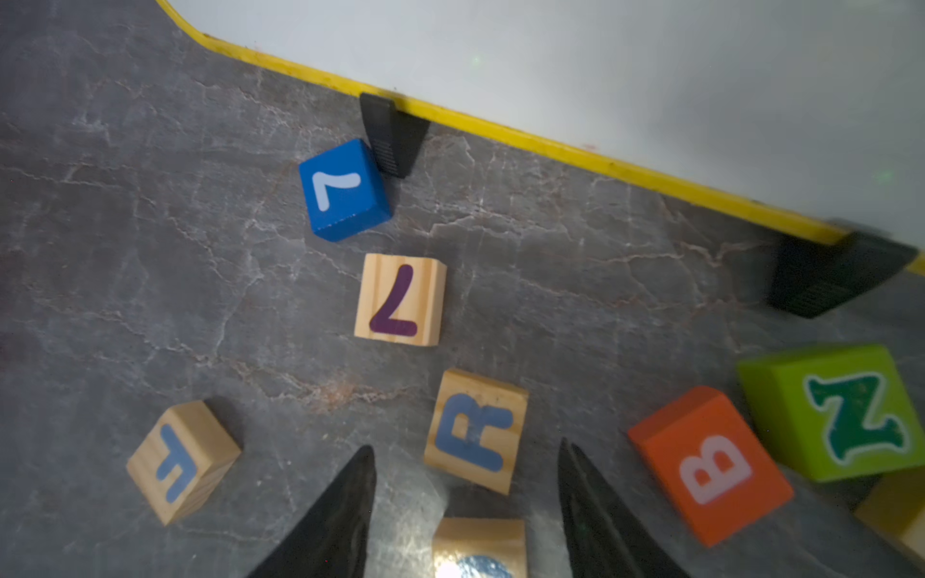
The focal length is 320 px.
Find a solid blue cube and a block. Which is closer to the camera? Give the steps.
Solid blue cube: pixel (342, 181), depth ≈ 12.9 cm
Block: pixel (720, 478), depth ≈ 9.3 cm
Comparison: 9.3 < 12.9
Closer: block
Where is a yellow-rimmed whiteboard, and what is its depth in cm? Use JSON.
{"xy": [766, 101], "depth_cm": 7.9}
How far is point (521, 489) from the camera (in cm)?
11.4
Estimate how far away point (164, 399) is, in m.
0.15
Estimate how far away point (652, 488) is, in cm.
10.7
